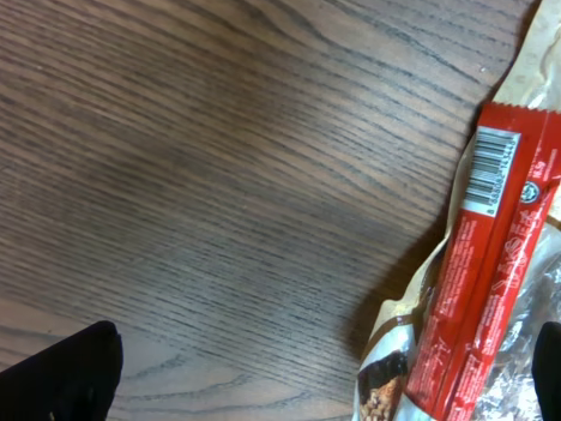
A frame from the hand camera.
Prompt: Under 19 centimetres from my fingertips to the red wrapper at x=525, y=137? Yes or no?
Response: yes

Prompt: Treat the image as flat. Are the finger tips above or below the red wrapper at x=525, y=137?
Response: below

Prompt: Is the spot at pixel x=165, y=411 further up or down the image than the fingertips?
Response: down

